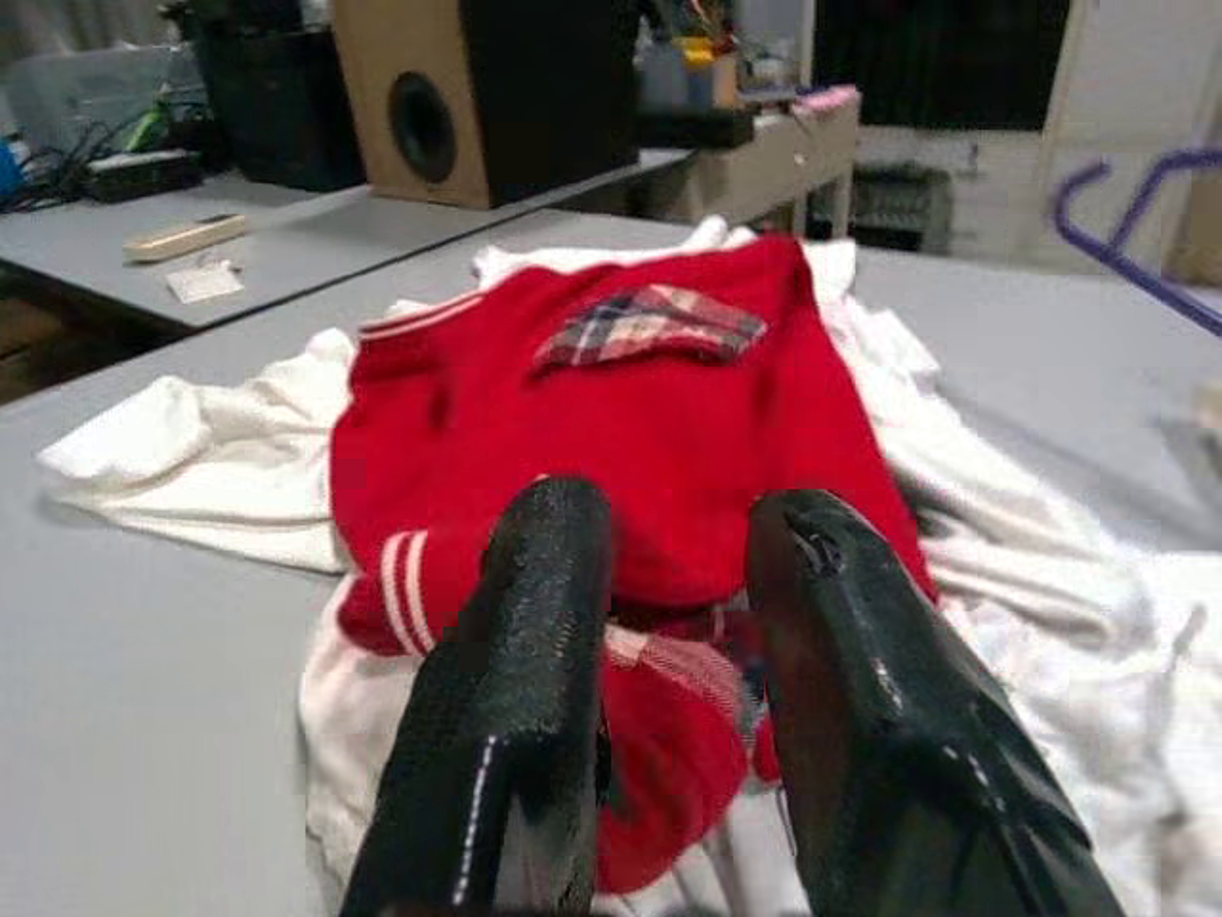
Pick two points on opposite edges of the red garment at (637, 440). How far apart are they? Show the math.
Physical size ≈ 23.3 cm
Opposite edges: (333, 477), (863, 414)
Size in pixels = √((863 − 333)² + (477 − 414)²) = 534 px
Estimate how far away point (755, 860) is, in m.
0.18
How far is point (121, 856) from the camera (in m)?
0.23
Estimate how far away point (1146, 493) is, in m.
0.33
